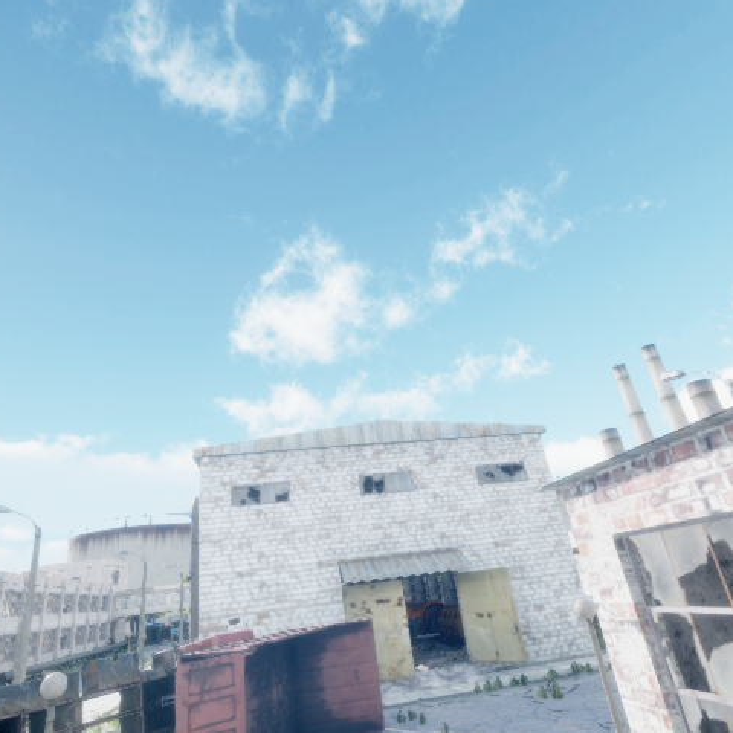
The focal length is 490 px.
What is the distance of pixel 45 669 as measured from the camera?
42154 millimetres

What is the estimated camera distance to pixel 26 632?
2252 centimetres

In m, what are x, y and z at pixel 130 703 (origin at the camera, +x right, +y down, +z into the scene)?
(-7.24, 10.42, 14.36)

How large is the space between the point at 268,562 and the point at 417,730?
1030cm

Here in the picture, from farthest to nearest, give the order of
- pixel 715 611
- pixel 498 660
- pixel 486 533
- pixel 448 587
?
pixel 448 587, pixel 486 533, pixel 498 660, pixel 715 611

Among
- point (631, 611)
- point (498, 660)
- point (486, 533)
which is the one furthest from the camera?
point (486, 533)

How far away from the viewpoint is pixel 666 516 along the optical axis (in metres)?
5.02

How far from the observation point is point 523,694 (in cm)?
1723

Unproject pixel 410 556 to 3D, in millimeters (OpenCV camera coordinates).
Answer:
(2068, 9401, 23490)

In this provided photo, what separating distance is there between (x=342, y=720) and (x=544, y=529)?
15077 mm

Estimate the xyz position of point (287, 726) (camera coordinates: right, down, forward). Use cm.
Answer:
(-231, 1060, 1384)

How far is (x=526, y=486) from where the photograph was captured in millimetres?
26496

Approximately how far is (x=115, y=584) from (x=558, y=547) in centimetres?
7594

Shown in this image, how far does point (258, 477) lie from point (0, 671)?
1391 inches

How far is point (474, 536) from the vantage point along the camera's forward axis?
2478 centimetres

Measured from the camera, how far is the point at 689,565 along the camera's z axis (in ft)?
20.6

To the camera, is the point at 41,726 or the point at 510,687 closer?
the point at 41,726

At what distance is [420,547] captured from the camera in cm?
2405

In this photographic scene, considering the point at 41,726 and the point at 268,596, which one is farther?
the point at 268,596

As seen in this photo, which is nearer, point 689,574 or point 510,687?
point 689,574

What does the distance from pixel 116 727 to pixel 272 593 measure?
25.7 ft

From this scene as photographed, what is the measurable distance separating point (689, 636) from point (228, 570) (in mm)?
20123

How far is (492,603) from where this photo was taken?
22.3m
